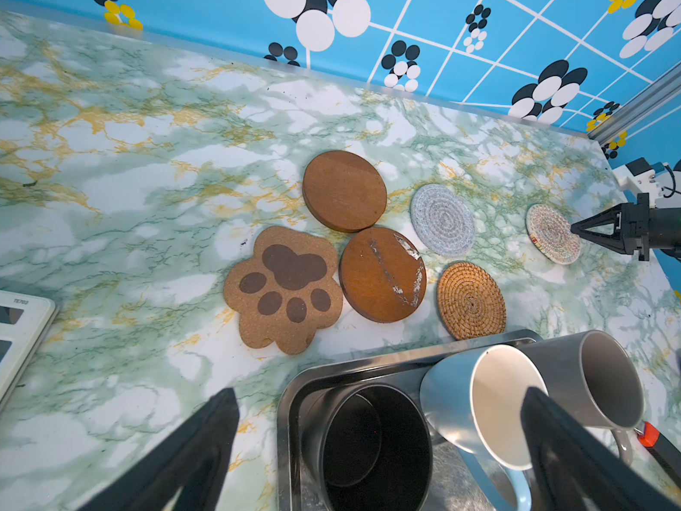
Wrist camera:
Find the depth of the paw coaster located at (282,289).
About 31.1 centimetres from the camera.
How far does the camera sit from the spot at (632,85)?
The depth is 52.5 centimetres.
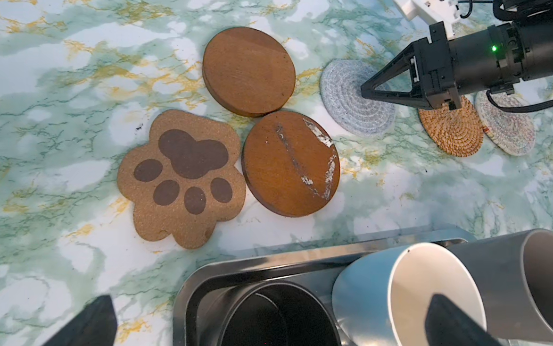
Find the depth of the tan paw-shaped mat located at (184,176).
About 30.1 centimetres from the camera.
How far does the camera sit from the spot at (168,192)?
The depth is 29.3 centimetres.
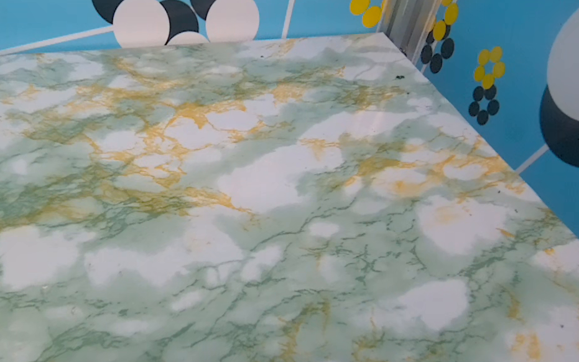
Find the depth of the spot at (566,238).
About 27.6 centimetres from the camera.
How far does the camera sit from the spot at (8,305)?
The depth is 17.3 centimetres.
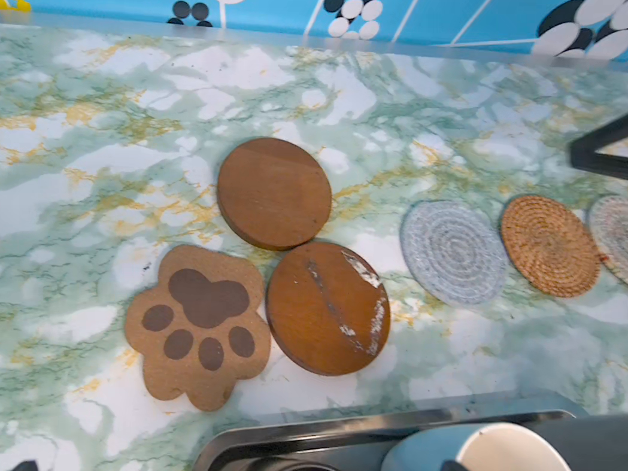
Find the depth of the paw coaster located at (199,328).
About 31.0 centimetres from the camera.
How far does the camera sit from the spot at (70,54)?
The depth is 37.8 centimetres.
